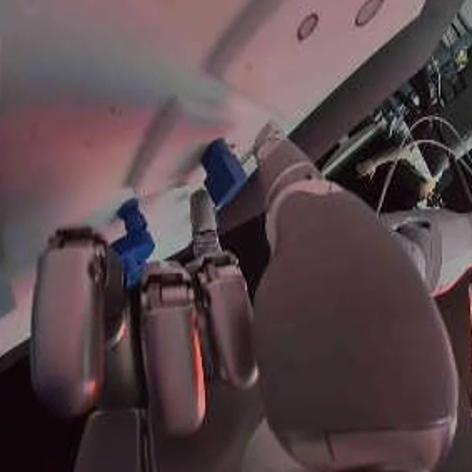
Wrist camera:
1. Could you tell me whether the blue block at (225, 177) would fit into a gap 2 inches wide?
Yes
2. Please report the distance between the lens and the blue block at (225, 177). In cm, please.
12.1 centimetres
